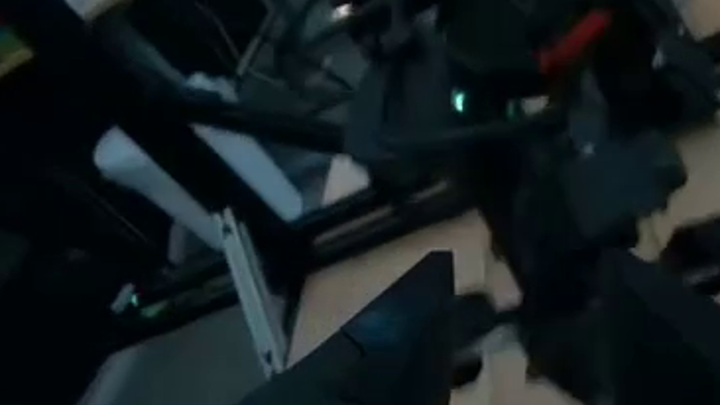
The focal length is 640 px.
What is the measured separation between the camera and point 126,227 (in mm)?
2592

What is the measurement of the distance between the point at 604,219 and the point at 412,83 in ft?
0.360

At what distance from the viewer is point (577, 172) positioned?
270 millimetres

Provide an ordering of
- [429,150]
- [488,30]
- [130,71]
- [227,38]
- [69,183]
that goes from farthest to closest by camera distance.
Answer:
[227,38] → [69,183] → [130,71] → [488,30] → [429,150]

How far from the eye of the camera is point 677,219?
1.409 feet

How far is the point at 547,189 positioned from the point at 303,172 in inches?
92.00

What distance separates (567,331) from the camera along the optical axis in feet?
0.915

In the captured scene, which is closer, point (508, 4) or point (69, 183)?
point (508, 4)

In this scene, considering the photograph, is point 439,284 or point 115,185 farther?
point 115,185

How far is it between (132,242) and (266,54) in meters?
1.562

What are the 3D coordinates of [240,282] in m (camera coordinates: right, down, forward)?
(-0.102, 0.070, 0.600)

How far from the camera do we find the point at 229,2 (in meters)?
3.666

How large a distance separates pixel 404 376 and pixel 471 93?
0.799 ft

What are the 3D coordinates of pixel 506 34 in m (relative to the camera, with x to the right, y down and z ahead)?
(0.076, -0.087, 0.318)

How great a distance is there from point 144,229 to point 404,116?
250.7 cm

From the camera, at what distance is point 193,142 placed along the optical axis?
56.4cm

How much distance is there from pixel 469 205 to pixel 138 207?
2283 mm

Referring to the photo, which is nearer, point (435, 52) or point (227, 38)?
point (435, 52)

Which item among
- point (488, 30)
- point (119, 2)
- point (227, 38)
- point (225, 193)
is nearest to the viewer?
point (488, 30)

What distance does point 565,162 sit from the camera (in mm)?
276

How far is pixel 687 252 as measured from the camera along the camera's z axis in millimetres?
310

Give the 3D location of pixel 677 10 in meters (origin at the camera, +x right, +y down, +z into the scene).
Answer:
(0.302, -0.183, 0.559)

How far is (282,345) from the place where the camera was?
59.4 centimetres
